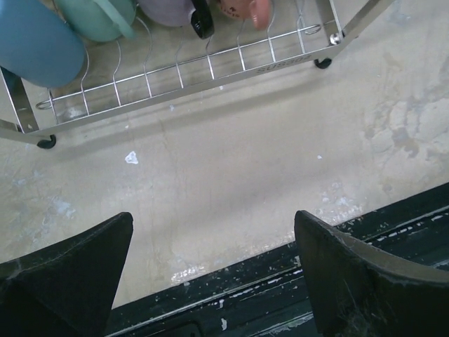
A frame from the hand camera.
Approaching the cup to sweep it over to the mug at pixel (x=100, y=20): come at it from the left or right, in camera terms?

right

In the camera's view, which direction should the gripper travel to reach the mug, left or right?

left

